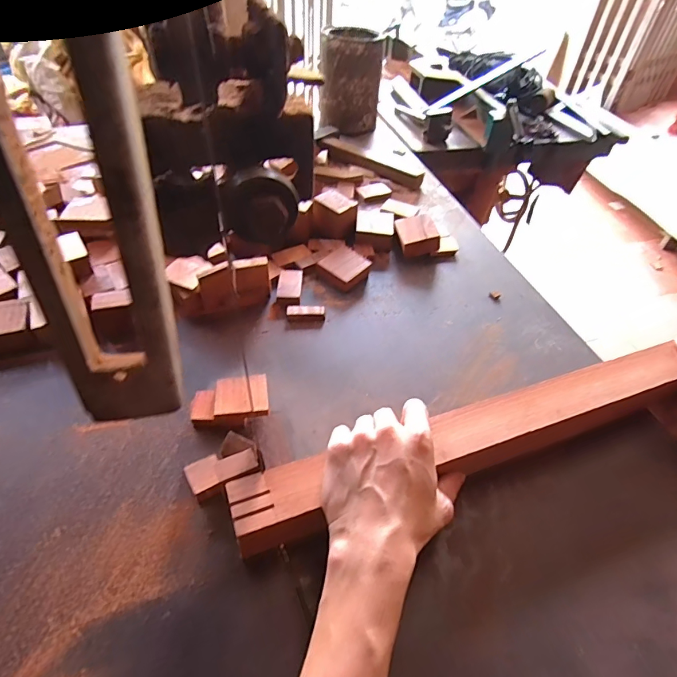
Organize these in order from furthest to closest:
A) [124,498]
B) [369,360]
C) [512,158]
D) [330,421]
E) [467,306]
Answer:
[512,158]
[467,306]
[369,360]
[330,421]
[124,498]

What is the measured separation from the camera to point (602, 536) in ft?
1.269

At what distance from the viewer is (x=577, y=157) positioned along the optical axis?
3.684 feet

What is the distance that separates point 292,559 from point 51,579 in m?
0.185

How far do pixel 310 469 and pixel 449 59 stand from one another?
1325 millimetres

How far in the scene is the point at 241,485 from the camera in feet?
1.127

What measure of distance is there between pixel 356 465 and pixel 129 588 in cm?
20.0

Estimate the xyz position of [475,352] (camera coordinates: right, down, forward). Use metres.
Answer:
(0.162, 0.017, 0.522)

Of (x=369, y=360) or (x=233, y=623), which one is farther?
(x=369, y=360)

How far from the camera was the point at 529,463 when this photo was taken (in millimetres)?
433

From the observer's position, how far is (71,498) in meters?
0.384

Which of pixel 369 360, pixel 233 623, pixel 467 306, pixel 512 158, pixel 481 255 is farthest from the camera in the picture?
pixel 512 158

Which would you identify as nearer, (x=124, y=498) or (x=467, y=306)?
(x=124, y=498)

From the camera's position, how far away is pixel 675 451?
444 millimetres

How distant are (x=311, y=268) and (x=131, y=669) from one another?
45.8 centimetres

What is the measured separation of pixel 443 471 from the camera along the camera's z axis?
392 millimetres

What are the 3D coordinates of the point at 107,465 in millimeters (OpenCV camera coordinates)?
(-213, 118, 406)

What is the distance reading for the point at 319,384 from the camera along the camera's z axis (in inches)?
18.98

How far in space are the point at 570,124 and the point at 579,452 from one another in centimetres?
96.2

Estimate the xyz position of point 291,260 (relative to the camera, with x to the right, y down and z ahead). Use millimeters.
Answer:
(-65, -108, 613)

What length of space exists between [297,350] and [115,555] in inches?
10.23

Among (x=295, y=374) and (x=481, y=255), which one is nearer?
(x=295, y=374)

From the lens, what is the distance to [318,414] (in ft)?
1.494
